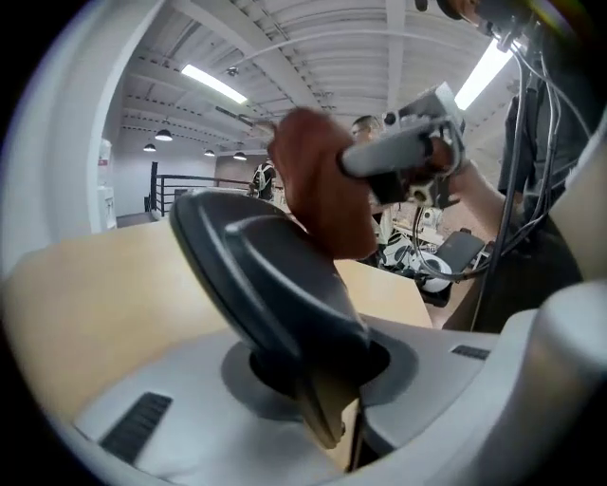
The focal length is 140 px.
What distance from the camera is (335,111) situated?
2.60 meters

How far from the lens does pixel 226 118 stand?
2.90 m

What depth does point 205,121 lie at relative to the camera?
9.642ft

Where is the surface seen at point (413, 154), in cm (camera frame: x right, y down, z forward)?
(7.4, -6.2, 8.4)

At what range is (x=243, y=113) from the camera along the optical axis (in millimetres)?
2848

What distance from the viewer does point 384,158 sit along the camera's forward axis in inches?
3.48

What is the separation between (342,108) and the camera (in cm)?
245.5

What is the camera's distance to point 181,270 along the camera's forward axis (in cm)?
26.6

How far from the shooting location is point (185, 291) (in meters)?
0.22

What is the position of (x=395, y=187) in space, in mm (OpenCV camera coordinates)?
(68, -43, 106)

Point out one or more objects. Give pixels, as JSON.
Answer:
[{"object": "calculator", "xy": [266, 276]}, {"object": "cloth", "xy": [321, 185]}]
